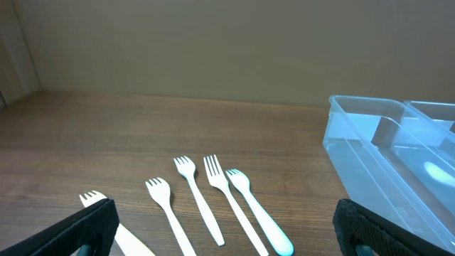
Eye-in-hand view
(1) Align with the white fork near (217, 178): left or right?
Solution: Left
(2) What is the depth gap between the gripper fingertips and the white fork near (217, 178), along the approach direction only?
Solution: 21.3 centimeters
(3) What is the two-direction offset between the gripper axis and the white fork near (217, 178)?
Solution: Left: 1.6 centimeters / down: 15.2 centimeters
